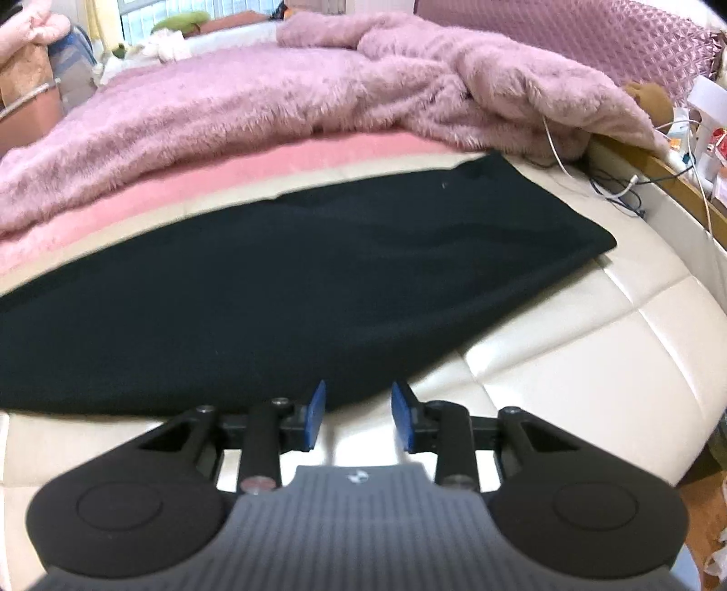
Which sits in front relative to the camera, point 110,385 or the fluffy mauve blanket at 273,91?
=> point 110,385
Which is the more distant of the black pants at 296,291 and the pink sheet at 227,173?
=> the pink sheet
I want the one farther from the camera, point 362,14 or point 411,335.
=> point 362,14
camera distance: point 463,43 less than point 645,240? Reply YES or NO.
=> NO
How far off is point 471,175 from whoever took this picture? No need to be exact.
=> 36 centimeters
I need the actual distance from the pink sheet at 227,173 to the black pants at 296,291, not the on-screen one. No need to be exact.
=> 27 centimeters
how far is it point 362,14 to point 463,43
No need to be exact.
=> 95 centimeters
